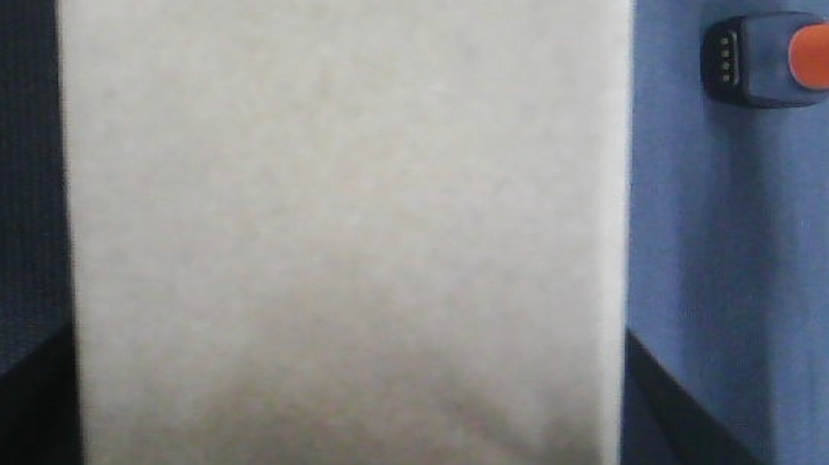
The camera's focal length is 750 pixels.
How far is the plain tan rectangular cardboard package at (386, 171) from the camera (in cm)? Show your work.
Real size ~ 5.3 cm
Opposite edges: (69, 171), (625, 171)
Size in pixels = 625 - 69 = 556 px
Depth = focal length * real size / size in pixels = 750 * 5.3 / 556 = 7.1 cm
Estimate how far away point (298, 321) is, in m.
0.071
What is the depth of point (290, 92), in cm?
7.1
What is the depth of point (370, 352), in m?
0.071
